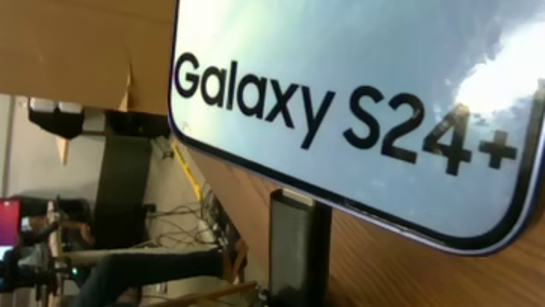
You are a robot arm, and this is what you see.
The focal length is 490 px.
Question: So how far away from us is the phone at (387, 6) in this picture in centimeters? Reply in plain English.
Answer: As far as I can tell, the phone at (387, 6) is 6.3 cm from the camera.

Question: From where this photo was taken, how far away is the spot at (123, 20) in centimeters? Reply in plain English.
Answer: The spot at (123, 20) is at a depth of 75.1 cm.

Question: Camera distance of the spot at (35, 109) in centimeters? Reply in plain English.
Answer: In camera coordinates, the spot at (35, 109) has a depth of 131.8 cm.

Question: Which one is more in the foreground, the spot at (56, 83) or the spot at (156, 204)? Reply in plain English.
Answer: Between the spot at (56, 83) and the spot at (156, 204), the one that comes first in depth is the spot at (56, 83).

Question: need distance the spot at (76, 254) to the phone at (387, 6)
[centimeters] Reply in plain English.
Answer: Between the spot at (76, 254) and the phone at (387, 6), the distance is 302.5 cm.

